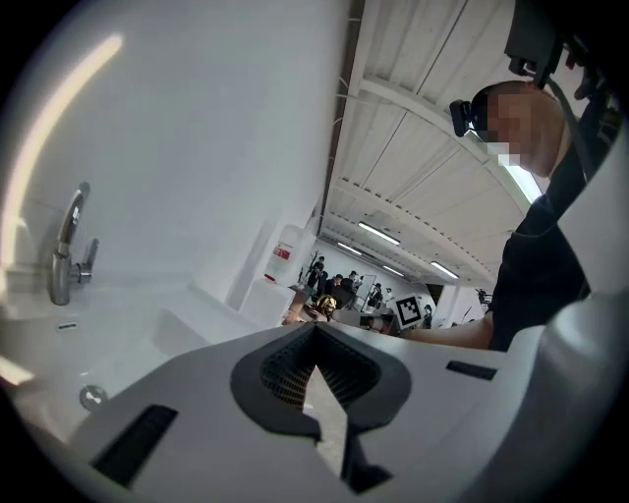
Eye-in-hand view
(1) Depth estimate for the spot at (351, 257), please. (Unit: cm) Round it.
Solution: 615
(2) Depth estimate for the spot at (351, 184), please. (Unit: cm) Round it.
Solution: 284
(3) Depth estimate for the spot at (201, 149), please. (Unit: cm) Round it.
Solution: 36
